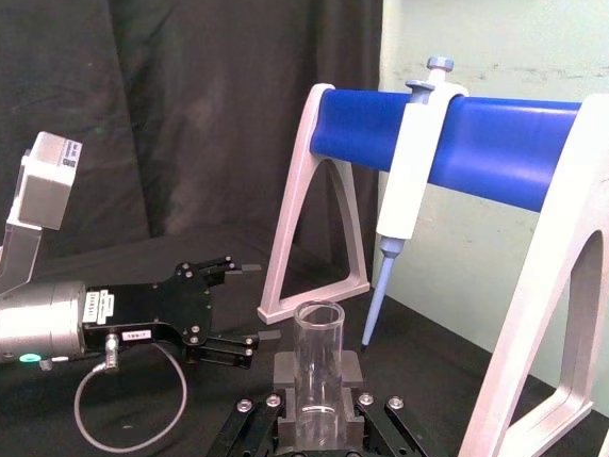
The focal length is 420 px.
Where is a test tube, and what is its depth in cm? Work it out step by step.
Pixel: (318, 319)
Edge pixels: (295, 376), (341, 376)
Size in the image = 341 - 295 = 46 px
Real size ≈ 1.6 cm
Distance from the camera = focal length * real size / size in the image = 420 * 1.6 / 46 = 14.6 cm
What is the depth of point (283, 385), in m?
0.145
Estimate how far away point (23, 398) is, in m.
0.390
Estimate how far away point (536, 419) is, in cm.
35.5
